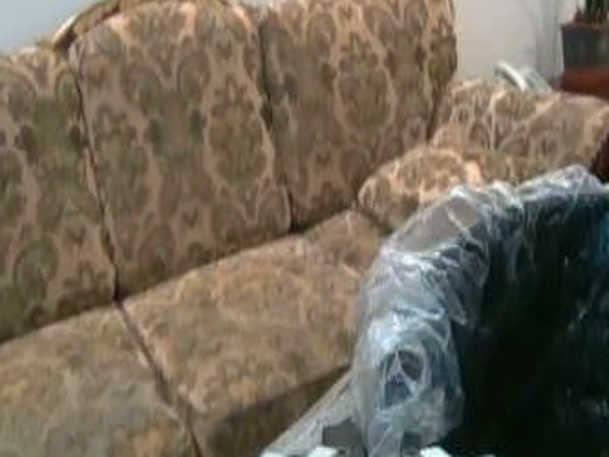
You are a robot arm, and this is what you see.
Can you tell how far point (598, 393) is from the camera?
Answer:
0.28 meters
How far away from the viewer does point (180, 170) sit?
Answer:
1.69 meters
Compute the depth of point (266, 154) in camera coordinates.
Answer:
1.82 meters
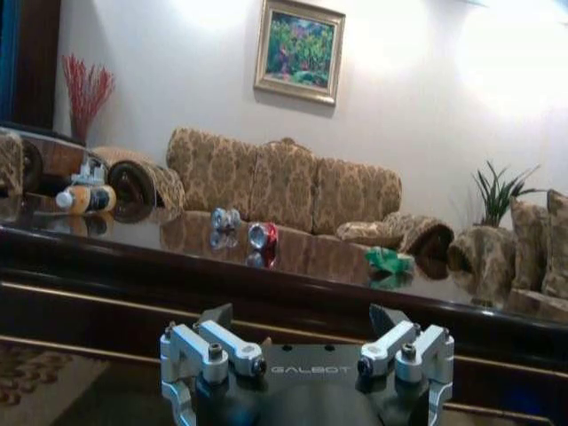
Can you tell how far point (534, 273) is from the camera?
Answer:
1.49 meters
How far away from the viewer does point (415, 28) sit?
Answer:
2.79 meters
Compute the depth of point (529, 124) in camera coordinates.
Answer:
2.89 meters
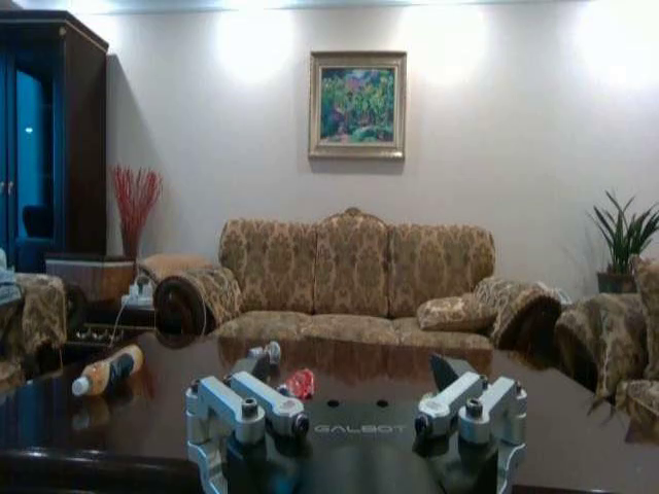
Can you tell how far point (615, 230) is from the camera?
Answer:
2.44 meters
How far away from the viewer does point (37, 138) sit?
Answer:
2.56 meters
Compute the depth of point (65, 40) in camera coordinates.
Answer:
2.52 meters
